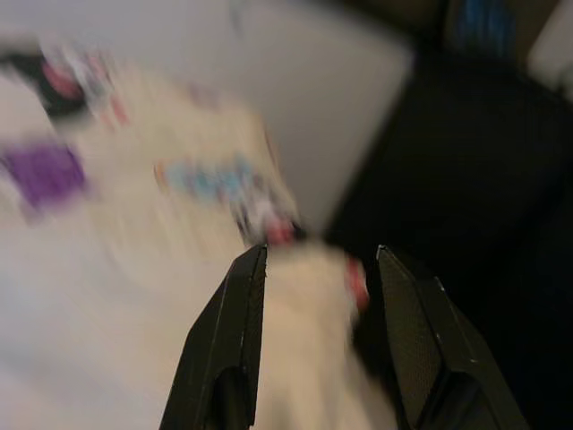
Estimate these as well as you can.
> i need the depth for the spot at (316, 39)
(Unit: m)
0.87
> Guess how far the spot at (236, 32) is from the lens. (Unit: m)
0.82
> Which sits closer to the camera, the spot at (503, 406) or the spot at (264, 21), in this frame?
spot at (503, 406)
